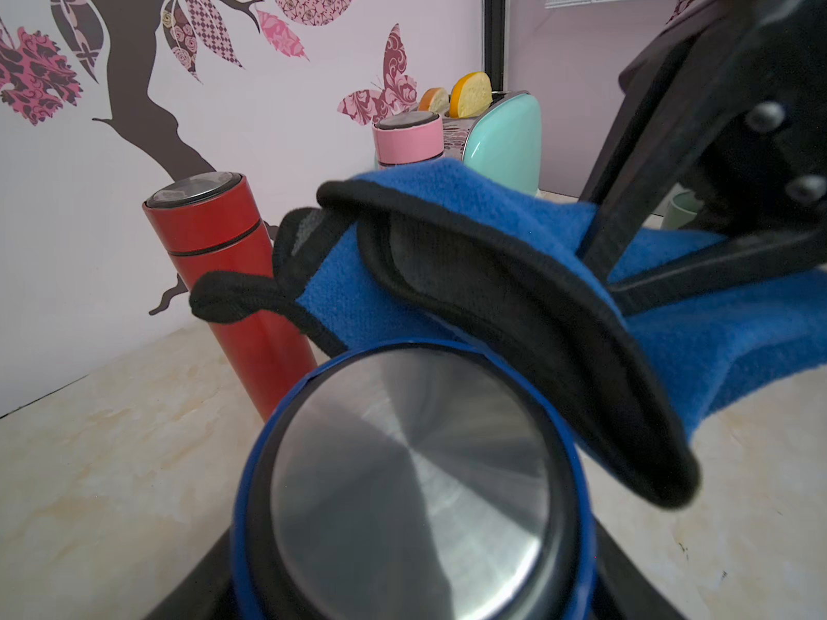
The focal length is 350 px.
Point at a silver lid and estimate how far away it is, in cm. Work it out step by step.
Location: (411, 492)
Endpoints: (271, 483), (549, 483)
Size in pixels = 549 − 271 = 278 px
True size ≈ 5.4 cm
Distance = focal length × true size / size in pixels = 350 × 5.4 / 278 = 6.8 cm
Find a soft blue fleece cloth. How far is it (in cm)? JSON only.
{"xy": [729, 341], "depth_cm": 7.9}
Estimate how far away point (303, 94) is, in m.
0.529
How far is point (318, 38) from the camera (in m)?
0.514
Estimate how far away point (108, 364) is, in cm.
44.4
